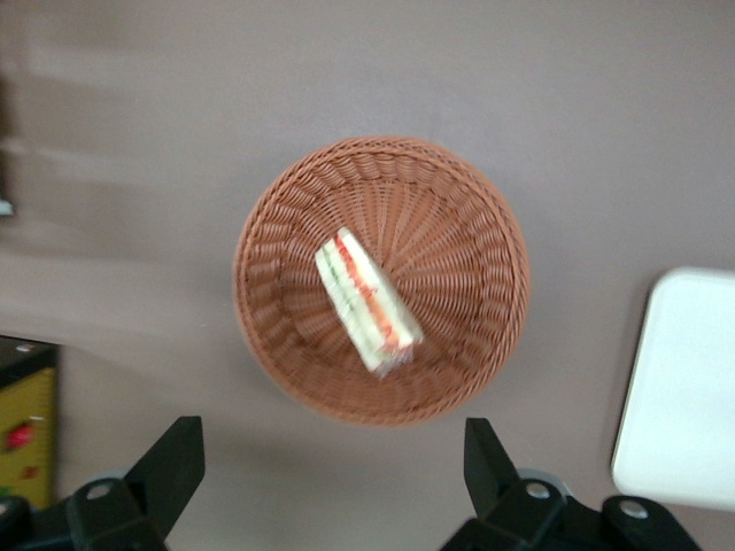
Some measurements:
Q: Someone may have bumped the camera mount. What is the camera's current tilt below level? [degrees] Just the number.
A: 81
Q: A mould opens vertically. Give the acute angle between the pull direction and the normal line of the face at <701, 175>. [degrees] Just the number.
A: 0
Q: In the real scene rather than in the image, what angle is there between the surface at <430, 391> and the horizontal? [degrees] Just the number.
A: 51
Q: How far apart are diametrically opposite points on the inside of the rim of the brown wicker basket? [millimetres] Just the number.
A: 274
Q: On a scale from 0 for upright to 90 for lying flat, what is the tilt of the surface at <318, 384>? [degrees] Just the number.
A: 34
